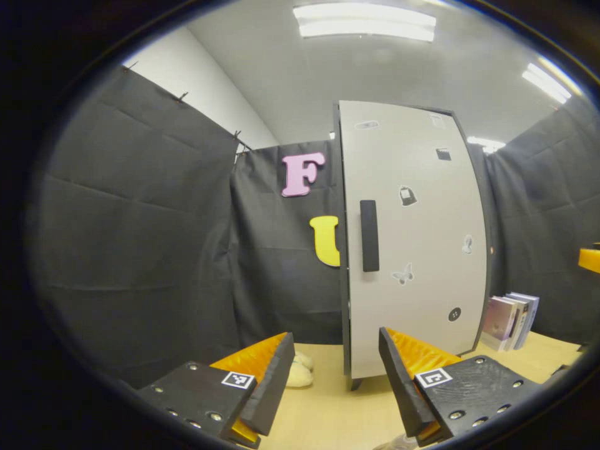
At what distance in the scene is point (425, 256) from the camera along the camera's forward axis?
388 millimetres

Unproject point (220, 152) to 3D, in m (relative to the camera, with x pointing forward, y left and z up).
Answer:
(1.239, 0.568, 0.562)

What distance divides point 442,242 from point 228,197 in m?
1.26

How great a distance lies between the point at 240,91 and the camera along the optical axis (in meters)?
1.91

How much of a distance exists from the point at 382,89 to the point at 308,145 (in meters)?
1.52

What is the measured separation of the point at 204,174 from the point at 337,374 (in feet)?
4.32

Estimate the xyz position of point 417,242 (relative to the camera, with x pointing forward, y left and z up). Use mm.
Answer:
(398, -266, -45)

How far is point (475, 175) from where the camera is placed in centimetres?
35.2

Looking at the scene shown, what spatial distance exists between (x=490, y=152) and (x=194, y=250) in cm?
222.3

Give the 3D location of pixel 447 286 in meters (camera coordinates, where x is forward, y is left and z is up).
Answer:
(0.359, -0.346, -0.170)

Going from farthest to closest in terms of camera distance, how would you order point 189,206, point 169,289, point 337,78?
point 337,78, point 189,206, point 169,289

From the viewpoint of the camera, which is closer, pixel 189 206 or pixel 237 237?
pixel 189 206

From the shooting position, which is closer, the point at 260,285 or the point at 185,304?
the point at 185,304

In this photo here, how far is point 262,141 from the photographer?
2.57 meters

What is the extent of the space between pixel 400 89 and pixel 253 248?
98.44 inches

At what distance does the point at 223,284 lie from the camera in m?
1.10

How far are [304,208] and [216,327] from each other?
0.98 meters

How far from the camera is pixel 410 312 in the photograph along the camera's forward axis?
0.38 meters

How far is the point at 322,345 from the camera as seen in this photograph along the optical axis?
784mm

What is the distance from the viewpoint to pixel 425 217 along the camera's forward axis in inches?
15.71

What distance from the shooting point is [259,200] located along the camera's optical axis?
1.30 meters

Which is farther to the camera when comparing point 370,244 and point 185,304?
point 185,304

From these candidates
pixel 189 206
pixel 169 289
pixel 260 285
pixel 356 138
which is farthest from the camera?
pixel 260 285
